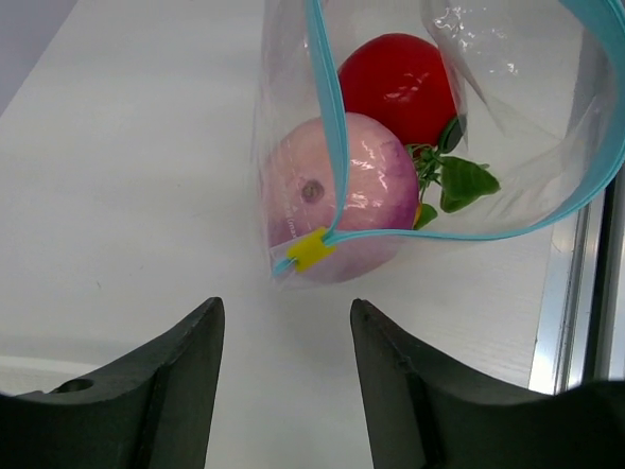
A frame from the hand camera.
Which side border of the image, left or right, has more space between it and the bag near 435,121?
left
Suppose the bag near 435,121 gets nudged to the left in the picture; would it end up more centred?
yes
